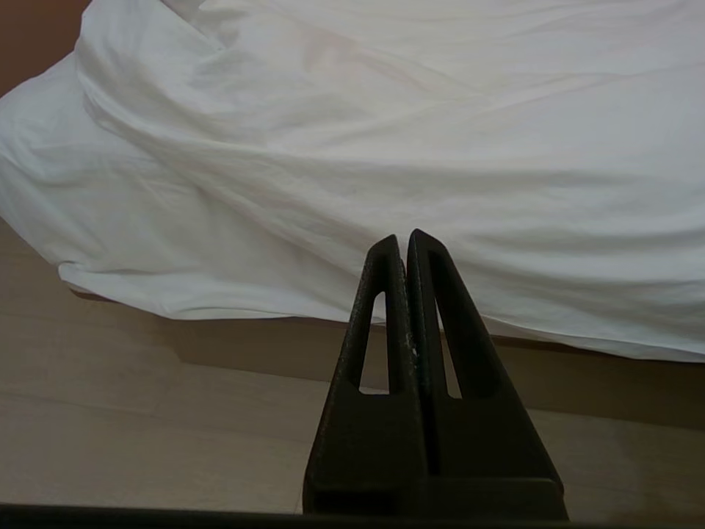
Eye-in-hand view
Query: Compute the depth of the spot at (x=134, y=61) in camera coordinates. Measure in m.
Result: 0.571 m
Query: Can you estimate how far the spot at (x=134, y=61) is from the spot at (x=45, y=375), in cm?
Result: 80.8 cm
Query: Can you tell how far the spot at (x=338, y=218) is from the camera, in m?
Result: 0.494 m
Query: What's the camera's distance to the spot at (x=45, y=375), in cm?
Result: 106.2 cm
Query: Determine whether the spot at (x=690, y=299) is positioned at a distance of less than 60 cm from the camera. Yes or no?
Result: Yes
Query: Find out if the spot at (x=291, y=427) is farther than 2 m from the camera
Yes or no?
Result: No
